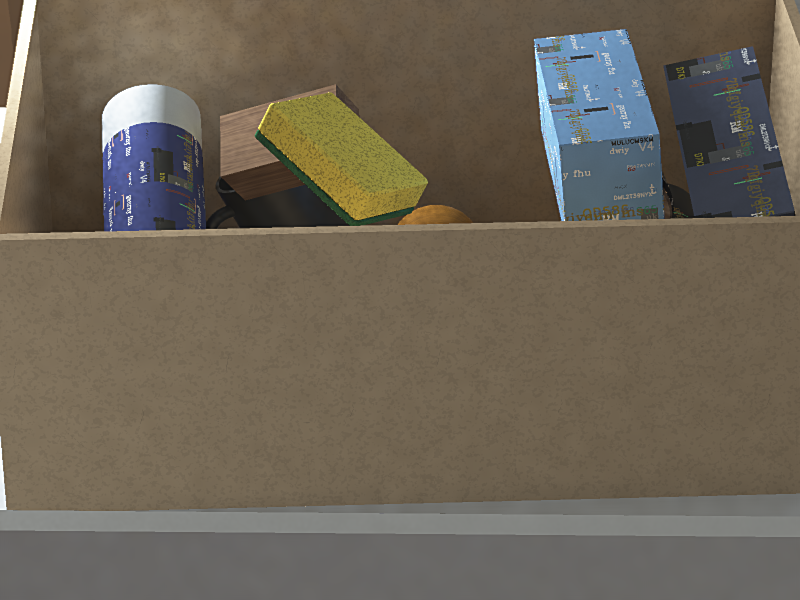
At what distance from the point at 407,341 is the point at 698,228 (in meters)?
0.213

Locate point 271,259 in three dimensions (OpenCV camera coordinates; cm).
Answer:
(-8.7, -2.7, 200.3)

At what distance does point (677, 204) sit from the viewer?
7.646 feet

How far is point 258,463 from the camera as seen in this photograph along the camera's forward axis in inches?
82.08

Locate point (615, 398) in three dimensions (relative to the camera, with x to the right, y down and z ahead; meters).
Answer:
(0.150, 0.069, 2.069)

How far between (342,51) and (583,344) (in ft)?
1.389

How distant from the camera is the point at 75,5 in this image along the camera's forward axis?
233.0 centimetres

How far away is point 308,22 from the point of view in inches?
92.34

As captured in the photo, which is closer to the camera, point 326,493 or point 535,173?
point 326,493

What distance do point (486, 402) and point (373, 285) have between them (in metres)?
0.123

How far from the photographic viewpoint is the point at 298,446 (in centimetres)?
207.9

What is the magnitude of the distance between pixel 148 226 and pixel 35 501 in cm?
22.5

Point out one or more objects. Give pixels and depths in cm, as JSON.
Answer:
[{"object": "box", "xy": [598, 128], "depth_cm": 207.8}]

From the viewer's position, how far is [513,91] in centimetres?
238.3

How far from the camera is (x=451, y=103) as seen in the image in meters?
2.386

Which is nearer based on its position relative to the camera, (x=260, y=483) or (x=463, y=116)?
(x=260, y=483)

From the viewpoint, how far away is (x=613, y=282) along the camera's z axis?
2023mm
